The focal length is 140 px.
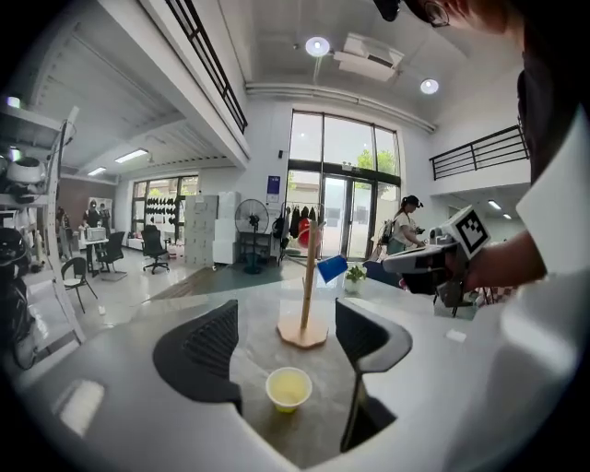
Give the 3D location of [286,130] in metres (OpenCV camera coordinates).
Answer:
(-0.105, -2.779, 3.267)

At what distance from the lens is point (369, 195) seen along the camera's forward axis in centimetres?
372.1

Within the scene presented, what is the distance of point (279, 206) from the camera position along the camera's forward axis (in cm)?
337.0

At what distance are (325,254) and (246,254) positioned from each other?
2158mm

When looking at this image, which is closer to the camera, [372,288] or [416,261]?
[416,261]

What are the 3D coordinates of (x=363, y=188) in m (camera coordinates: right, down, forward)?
(2.157, -1.305, 3.703)

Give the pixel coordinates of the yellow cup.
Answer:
[288,388]

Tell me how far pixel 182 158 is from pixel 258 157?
2.102 meters

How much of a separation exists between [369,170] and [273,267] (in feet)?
12.570

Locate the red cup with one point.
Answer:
(301, 233)

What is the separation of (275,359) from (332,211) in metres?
3.795

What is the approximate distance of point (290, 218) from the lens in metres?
3.294

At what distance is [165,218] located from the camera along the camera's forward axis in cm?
357.6

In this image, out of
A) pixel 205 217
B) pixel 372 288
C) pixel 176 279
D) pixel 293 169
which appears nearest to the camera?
pixel 372 288

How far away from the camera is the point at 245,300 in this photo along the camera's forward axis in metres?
0.526

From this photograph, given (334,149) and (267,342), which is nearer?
(267,342)

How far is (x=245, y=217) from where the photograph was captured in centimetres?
306.5

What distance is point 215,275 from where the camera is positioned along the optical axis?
2.491 m

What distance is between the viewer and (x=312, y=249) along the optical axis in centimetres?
35.6
